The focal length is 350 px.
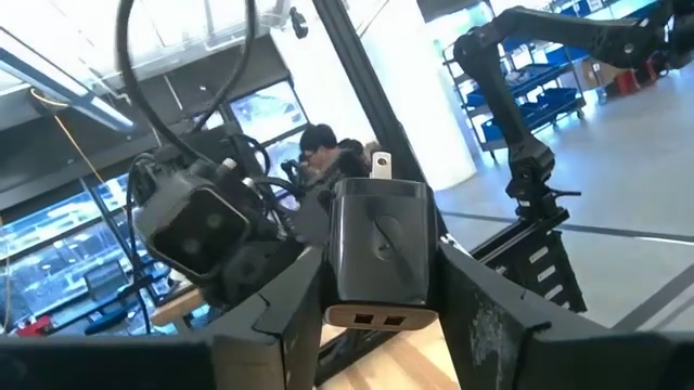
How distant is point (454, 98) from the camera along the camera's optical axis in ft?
14.784

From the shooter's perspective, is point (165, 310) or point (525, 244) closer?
point (525, 244)

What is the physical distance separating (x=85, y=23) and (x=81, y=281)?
2.753 metres

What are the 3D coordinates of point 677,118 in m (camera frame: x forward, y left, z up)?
(3.332, -3.144, 0.765)

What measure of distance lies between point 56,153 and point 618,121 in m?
6.465

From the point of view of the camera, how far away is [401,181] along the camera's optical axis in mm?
106

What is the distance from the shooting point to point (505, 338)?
0.207ft

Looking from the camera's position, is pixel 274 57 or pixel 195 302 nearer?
pixel 195 302

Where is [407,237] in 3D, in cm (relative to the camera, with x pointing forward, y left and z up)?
(9.8, -1.6, -1.1)

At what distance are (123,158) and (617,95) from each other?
6.767m

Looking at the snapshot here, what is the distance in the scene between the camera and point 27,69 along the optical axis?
9.397ft

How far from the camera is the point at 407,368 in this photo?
1.658 feet

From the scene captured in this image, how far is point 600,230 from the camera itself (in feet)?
7.138

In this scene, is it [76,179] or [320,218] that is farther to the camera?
[76,179]

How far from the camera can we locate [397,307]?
0.301 ft

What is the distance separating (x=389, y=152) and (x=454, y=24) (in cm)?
458.6

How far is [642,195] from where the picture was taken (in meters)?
2.314

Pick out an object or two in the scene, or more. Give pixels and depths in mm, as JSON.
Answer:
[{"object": "dark plug-in charger", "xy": [380, 244], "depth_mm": 97}]
